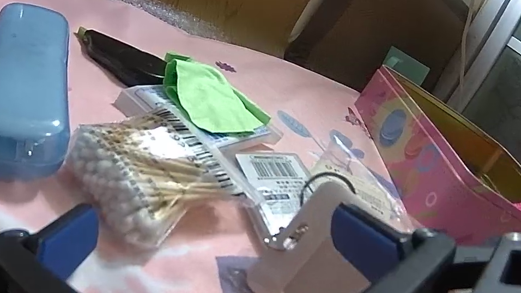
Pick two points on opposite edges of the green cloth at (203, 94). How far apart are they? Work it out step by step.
Real span ≈ 7.6 cm
Opposite edges: (165, 60), (245, 132)
Span in the image = √((245 - 165)² + (132 - 60)²) = 108 px
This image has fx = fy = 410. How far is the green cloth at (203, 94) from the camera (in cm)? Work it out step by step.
Depth = focal length × real span / span in the image = 410 × 7.6 / 108 = 28.9 cm
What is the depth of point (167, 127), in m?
0.218
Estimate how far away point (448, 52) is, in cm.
72.7
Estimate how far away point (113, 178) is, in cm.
17.6
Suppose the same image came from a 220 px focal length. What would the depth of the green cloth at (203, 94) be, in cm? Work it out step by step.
Depth = focal length × real span / span in the image = 220 × 7.6 / 108 = 15.5 cm
